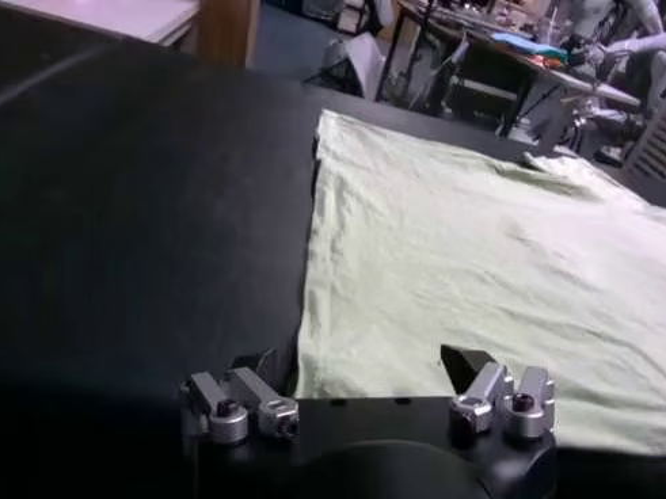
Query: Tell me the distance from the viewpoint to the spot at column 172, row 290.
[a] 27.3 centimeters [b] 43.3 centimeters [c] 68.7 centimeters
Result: [a]
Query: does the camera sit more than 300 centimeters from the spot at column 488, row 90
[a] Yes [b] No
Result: [a]
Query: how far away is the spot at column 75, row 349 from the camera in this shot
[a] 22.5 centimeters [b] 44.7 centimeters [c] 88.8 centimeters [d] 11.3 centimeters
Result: [a]
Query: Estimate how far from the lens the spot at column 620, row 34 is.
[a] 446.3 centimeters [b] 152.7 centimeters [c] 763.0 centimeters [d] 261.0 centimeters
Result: [d]
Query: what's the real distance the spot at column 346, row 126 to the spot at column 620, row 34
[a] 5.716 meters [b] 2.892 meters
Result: [b]
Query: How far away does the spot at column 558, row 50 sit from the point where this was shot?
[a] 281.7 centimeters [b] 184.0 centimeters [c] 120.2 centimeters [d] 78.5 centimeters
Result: [b]
